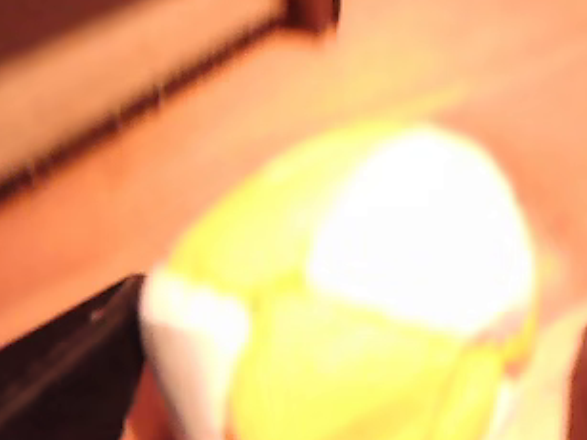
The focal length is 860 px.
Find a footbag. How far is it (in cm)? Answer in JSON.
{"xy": [347, 320], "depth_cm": 10.2}
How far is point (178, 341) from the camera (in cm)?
10.5
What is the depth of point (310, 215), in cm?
10.6
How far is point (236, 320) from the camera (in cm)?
10.2
